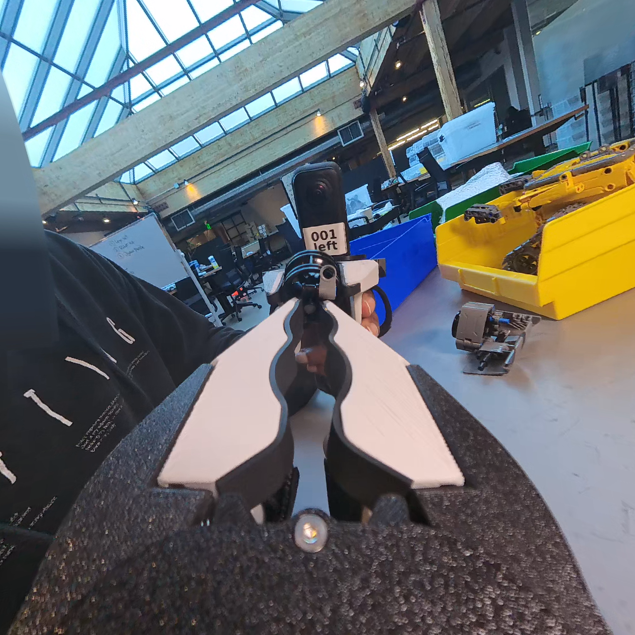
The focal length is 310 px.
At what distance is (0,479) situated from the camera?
175 mm

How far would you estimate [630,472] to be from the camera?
0.17m

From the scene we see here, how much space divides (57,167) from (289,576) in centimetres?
654.1

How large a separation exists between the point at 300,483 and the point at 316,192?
0.25 m

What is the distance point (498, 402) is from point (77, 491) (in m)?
0.31

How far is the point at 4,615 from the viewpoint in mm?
144

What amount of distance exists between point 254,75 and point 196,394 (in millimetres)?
5801

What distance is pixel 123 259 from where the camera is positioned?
284.2cm

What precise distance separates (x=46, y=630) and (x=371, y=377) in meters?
0.08

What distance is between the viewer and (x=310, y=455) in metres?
0.28

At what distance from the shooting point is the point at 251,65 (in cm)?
461.6

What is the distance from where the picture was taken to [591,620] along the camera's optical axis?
44 millimetres

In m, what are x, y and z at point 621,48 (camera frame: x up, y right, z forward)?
(3.068, 3.498, 3.764)

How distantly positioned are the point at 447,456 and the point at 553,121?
145.75 inches

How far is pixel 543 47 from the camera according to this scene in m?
4.66

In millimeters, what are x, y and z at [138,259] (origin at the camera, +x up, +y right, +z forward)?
(509, -1632, 2847)

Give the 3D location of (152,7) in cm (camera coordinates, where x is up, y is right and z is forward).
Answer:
(454.4, -243.9, 481.2)

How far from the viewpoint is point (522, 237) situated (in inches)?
18.70
